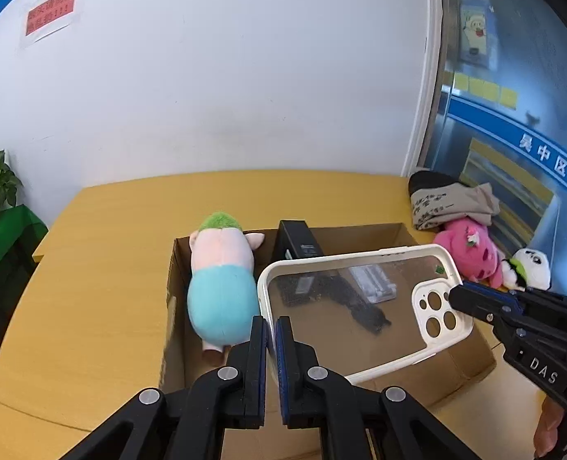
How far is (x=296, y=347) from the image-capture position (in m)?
0.093

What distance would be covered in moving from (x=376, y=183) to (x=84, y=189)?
3.648 ft

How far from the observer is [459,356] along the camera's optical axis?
311mm

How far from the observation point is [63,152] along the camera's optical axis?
0.623 meters

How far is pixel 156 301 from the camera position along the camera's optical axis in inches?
14.90

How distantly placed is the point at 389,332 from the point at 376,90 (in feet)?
3.038

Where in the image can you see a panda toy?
(530, 268)

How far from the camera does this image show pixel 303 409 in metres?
0.063

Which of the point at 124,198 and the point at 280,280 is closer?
the point at 280,280

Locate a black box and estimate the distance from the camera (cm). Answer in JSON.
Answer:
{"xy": [296, 241], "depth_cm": 37.1}

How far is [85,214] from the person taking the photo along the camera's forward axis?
58.6 centimetres

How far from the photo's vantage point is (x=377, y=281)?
157 millimetres

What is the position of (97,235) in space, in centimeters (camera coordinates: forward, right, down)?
(50.6, -46.3, 0.2)

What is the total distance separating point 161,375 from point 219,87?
77.6 centimetres

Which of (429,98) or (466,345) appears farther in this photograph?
(429,98)

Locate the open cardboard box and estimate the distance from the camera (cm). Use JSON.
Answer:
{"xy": [472, 356], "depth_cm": 28.3}

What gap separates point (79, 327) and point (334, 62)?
0.990 metres

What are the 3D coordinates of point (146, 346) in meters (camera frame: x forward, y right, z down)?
(0.306, -0.204, 0.170)

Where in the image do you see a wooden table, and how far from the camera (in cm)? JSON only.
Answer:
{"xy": [107, 261], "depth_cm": 43.9}

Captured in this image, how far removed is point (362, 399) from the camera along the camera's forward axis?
0.216ft

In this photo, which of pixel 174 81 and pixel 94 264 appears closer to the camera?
pixel 94 264
